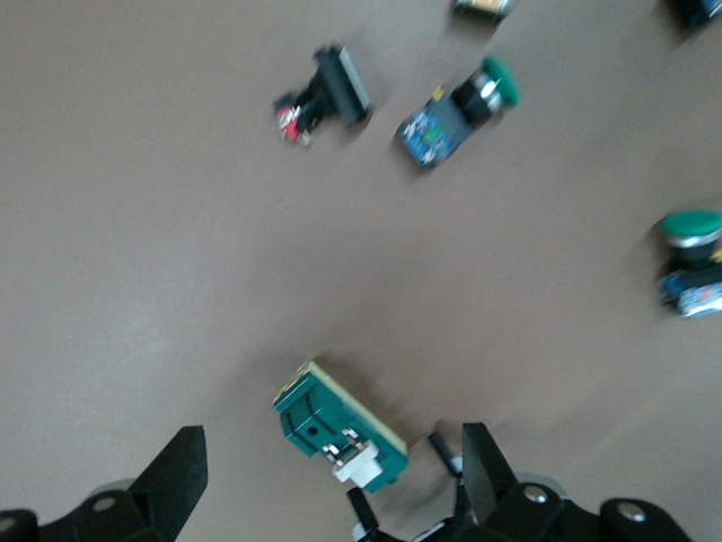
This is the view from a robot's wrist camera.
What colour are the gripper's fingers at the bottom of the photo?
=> Black
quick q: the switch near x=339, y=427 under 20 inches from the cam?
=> Yes
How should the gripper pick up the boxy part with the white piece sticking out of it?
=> Grip it gently by the opposite sides of its boxy body, keeping clear of the white piece and the metal bits.
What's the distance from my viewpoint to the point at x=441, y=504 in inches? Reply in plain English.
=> 16.3 inches from the camera.
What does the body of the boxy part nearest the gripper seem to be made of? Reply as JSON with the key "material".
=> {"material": "plastic"}
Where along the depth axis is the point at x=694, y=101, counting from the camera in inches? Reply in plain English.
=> Roughly 12.2 inches from the viewpoint.
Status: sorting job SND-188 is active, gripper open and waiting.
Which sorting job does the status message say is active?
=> SND-188
